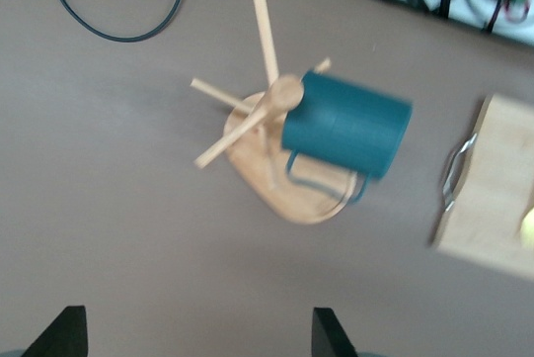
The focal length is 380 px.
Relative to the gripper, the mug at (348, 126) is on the right.
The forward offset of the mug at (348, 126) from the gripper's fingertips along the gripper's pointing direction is seventeen centimetres.
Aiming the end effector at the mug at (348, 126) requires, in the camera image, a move up.
